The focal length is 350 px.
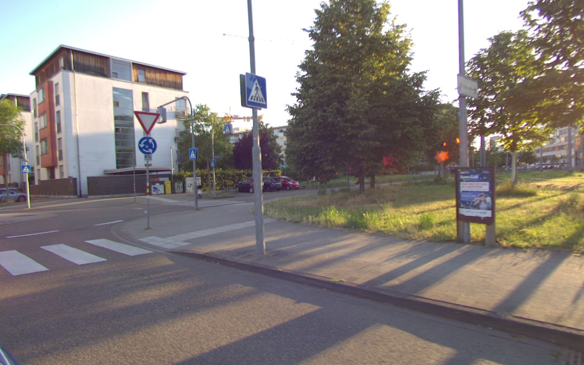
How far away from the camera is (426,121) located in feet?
51.2

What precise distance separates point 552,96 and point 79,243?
14.8 meters

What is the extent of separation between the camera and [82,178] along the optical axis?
3508 centimetres

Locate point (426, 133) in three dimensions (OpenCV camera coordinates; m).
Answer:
(6.02, -2.13, 15.81)

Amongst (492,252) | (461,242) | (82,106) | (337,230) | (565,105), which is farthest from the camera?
(82,106)

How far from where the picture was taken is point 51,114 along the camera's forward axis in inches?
1405

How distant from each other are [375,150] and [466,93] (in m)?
10.5

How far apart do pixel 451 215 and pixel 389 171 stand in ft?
16.7

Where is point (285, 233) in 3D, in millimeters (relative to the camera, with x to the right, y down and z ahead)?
(-179, 1281, 9023)

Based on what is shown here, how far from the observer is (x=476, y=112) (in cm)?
1892

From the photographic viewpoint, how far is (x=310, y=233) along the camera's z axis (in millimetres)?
8736

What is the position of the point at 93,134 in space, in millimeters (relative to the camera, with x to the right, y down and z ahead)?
(-21024, -4878, 35982)

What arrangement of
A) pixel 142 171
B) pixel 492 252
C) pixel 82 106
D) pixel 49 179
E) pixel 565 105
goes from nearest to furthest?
pixel 492 252
pixel 565 105
pixel 142 171
pixel 82 106
pixel 49 179

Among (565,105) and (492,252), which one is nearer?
(492,252)

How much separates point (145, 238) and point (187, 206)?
43.5ft

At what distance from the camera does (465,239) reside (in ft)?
22.0

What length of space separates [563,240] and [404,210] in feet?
20.9

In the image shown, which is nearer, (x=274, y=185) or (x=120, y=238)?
(x=120, y=238)

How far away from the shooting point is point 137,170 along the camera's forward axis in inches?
1266

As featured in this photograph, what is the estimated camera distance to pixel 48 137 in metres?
36.0

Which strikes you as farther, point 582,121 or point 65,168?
point 65,168

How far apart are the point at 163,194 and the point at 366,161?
23.8 metres

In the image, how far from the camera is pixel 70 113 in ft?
113
